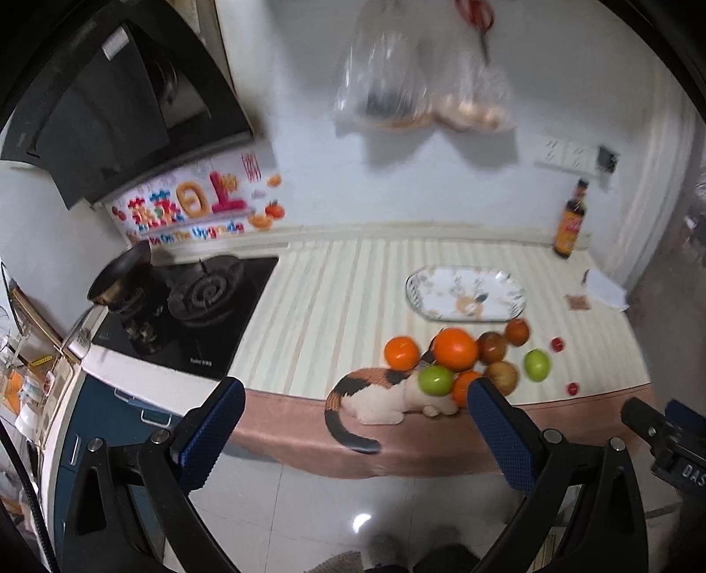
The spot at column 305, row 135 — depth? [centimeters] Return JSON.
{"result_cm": 55.8}
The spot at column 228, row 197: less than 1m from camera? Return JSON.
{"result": true}
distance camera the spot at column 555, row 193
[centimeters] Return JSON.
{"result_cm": 54.9}
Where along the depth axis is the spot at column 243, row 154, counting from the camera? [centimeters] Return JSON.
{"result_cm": 60.4}
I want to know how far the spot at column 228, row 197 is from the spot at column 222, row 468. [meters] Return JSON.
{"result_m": 1.236}
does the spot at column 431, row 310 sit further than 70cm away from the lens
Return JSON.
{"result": false}
